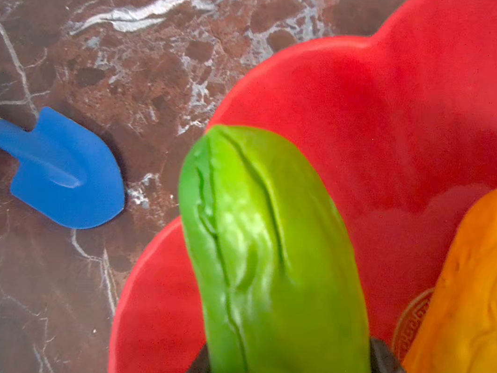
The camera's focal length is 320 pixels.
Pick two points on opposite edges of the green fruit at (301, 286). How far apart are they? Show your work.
Actual size ≈ 3.7 cm
Edge pixels: (201, 300), (358, 279)
Size in pixels = √((358 - 201)² + (300 - 279)²) = 158 px
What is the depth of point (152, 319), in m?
0.120
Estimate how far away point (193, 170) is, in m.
0.075
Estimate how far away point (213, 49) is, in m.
0.194
